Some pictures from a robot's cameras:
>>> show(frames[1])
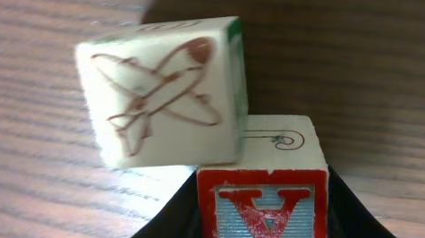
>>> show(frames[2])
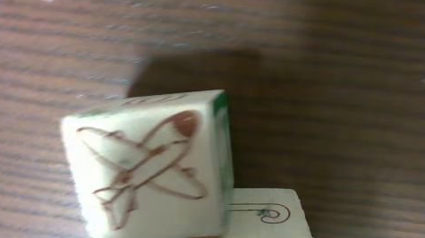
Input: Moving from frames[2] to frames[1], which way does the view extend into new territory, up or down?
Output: down
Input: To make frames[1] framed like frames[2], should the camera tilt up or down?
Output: up
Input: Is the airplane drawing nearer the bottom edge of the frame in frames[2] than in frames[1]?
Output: yes
